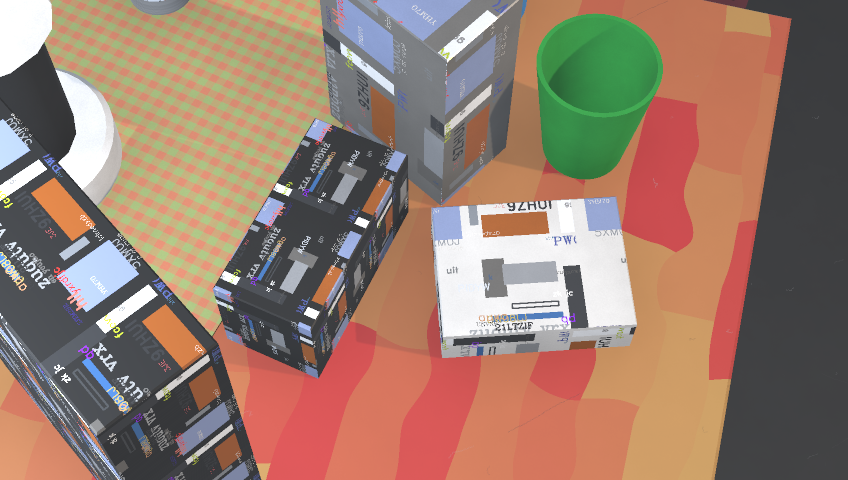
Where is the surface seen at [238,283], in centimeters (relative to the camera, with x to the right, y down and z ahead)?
(-10.4, 2.4, 75.0)

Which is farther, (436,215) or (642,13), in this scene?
(642,13)

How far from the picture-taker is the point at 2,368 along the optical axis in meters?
0.80

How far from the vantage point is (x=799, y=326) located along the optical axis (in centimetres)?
157.6

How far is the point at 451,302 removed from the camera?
787mm

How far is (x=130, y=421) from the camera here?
0.48 m

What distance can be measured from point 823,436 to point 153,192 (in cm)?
94.1

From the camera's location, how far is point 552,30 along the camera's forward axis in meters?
0.81

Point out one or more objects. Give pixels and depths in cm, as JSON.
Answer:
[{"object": "cup", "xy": [595, 82], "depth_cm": 86.2}]

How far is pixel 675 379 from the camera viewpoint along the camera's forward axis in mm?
800

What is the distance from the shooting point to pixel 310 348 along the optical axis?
2.494ft

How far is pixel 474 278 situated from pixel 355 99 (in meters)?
0.14

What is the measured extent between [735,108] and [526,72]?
142mm

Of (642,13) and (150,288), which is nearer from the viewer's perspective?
(150,288)

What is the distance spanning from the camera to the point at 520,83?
901mm

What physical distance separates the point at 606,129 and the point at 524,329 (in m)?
0.13

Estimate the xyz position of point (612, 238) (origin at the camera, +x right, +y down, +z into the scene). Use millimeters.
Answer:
(114, -1, 808)

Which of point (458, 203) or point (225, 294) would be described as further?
point (458, 203)
